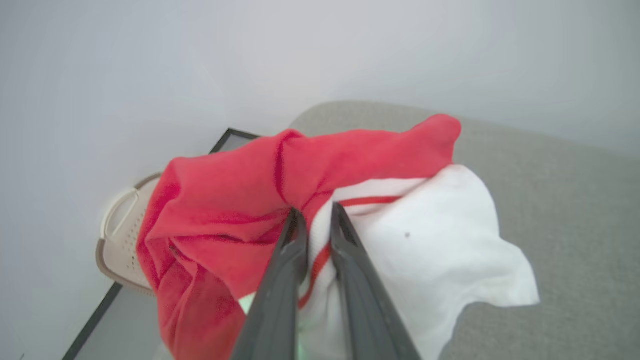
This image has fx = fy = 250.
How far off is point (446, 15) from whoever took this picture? 320 mm.
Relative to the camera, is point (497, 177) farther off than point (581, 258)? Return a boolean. True
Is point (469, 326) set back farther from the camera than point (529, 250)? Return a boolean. False
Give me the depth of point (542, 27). 286 mm.
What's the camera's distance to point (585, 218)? 247 mm.
